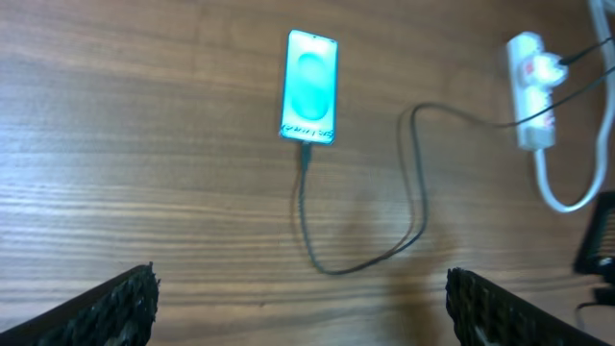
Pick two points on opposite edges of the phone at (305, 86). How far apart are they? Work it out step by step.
True size ≈ 6.7 cm
Endpoints: (284, 84), (335, 89)
Size in the image = √((335 − 284)² + (89 − 84)²) = 51 px
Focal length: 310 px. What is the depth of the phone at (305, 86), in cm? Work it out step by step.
Depth = focal length × true size / size in the image = 310 × 6.7 / 51 = 40.7 cm
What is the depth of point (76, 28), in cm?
32.1
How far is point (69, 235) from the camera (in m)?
0.290
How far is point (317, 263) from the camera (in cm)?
37.0
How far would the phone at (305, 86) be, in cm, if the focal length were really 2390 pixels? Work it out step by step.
Depth = focal length × true size / size in the image = 2390 × 6.7 / 51 = 314.0 cm
